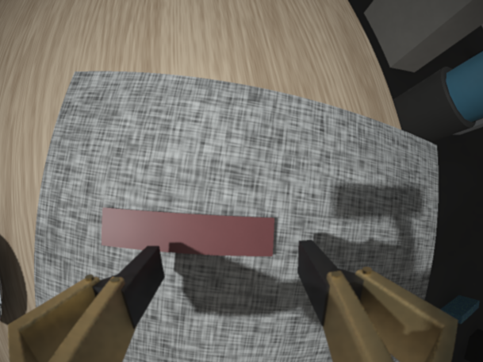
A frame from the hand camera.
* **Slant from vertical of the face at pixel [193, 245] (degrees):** 90°
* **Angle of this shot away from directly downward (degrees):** 10°
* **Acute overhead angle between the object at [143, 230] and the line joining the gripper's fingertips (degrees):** 5°
